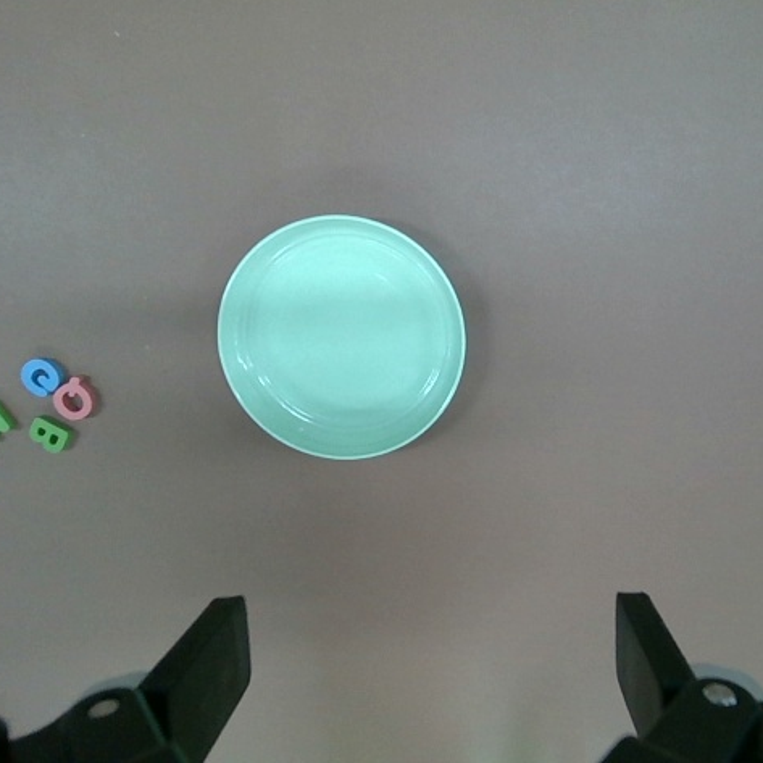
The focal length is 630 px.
Question: What left-right and up-down translation of the end effector aligns it with the mint plate at (341, 336), leaving depth alone (inches)? Answer in a sentence.
Answer: The alignment correction needed for the mint plate at (341, 336) in the gripper's own frame is 3.8 inches to the left and 2.1 inches up.

Question: With 30 inches more along my pointing direction, would I still be short of the mint plate at (341, 336)? Yes or no?
Answer: No.

